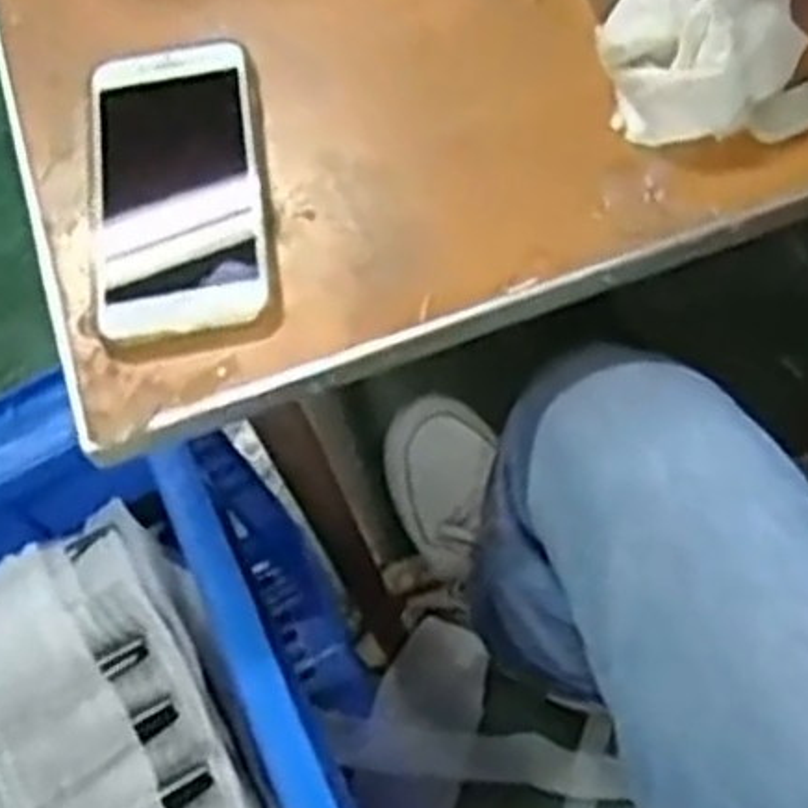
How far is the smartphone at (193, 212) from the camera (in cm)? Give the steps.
Opposite edges: (163, 50), (189, 335)
True span parallel to the image plane: about 13.4 cm
Span in the image = sqrt((189 - 163)^2 + (335 - 50)^2) = 286 px
Focal length: about 1230 px
Depth = focal length * true span / span in the image = 1230 * 13.4 / 286 = 57.6 cm
